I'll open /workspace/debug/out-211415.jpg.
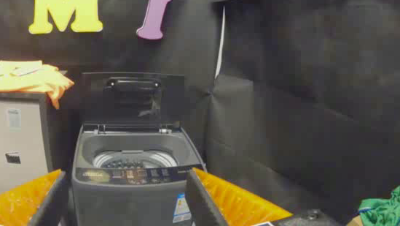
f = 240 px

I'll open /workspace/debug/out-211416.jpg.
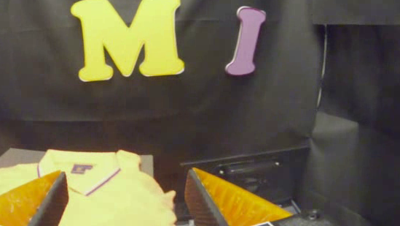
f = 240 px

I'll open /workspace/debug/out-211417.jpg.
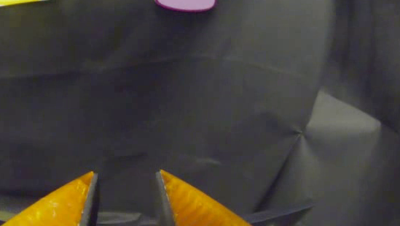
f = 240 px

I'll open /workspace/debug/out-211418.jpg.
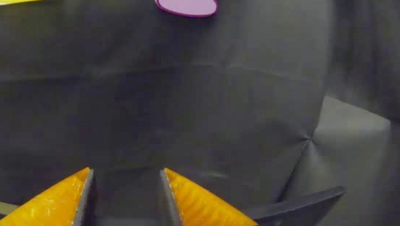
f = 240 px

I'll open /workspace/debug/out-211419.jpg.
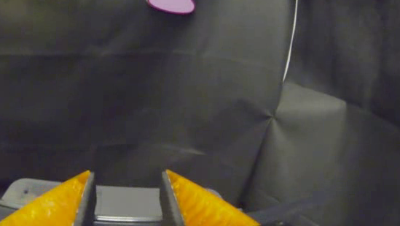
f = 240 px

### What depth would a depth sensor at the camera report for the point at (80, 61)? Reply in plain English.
424mm.

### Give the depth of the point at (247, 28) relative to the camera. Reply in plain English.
That's 513mm.

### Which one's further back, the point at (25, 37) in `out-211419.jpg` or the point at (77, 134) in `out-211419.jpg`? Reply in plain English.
the point at (77, 134) in `out-211419.jpg`

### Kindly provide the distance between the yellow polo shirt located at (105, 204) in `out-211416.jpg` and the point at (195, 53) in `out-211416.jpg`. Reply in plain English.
It's about 642mm.

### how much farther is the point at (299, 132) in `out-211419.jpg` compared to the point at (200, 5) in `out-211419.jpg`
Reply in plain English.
It's 131mm farther away.

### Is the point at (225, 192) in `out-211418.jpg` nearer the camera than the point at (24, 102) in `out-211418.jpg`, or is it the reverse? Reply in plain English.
The nearer one is the point at (24, 102) in `out-211418.jpg`.

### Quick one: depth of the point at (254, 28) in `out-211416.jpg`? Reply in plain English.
830mm or so.

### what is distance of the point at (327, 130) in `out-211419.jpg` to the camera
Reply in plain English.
Depth: 525mm.

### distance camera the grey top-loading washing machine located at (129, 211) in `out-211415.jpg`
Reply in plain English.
Somewhere near 599mm.

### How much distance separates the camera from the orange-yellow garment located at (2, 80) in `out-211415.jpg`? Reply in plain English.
Looks like 438mm.

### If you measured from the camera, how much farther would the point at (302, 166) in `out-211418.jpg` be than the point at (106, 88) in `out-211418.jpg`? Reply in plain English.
About 186mm further away.

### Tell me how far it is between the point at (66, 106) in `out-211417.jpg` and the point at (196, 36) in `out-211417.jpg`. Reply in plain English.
About 276mm, straight-line.

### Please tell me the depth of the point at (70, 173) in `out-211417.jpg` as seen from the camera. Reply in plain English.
Maybe 493mm.

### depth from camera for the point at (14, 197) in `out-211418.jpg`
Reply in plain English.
Approximately 431mm.

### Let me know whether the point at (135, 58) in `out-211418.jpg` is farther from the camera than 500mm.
Nope.

